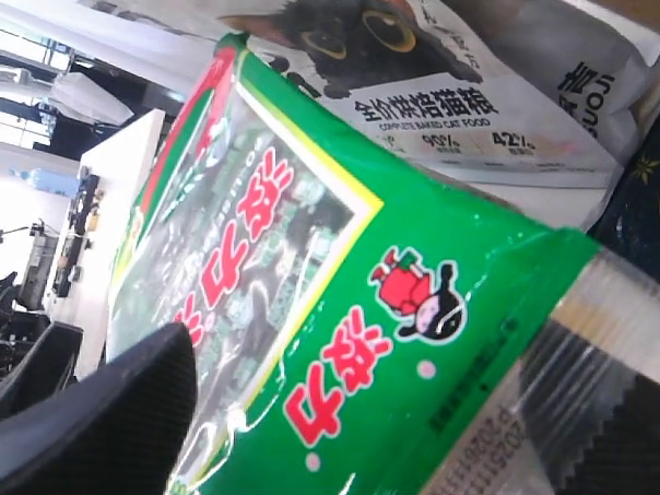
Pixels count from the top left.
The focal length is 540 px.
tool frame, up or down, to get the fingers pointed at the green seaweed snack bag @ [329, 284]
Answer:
Up.
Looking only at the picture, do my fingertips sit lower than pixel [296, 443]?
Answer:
No.
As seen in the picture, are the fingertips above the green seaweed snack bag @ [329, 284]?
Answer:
No.
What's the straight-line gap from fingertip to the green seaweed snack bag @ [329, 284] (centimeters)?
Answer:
2.5 centimeters.
